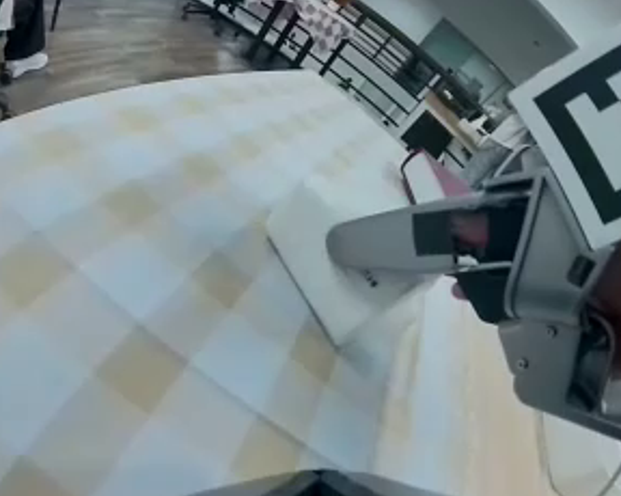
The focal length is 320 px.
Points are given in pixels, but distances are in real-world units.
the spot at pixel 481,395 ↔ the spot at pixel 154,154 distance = 13.3 inches
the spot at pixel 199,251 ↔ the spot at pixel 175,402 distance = 3.5 inches
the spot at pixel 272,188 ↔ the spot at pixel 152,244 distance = 4.9 inches
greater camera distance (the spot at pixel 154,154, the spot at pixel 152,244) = the spot at pixel 154,154
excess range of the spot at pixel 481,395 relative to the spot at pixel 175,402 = 5.5 inches
